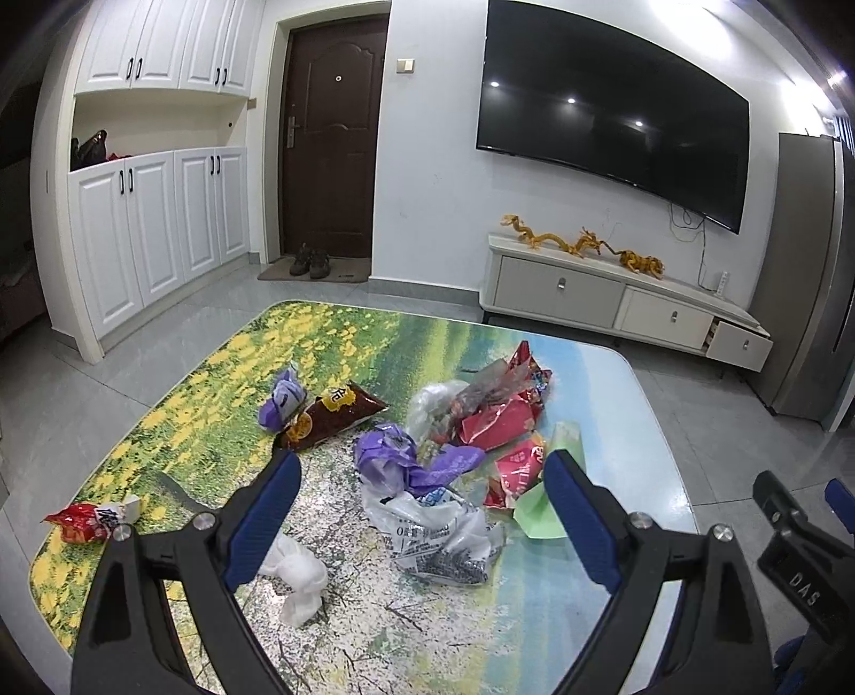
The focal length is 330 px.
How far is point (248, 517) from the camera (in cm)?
6.8
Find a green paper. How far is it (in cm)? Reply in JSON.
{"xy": [535, 515], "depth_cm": 20.2}
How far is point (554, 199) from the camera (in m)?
1.350
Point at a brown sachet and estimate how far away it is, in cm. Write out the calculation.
Pixel: (336, 411)
Opposite edges: (317, 397), (334, 434)
Apparent size = √((334 − 317)² + (434 − 397)²) = 41 px
Physical size ≈ 3.6 cm
Distance = focal length × physical size / apparent size = 330 × 3.6 / 41 = 29.0 cm
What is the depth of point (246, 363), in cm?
37.0
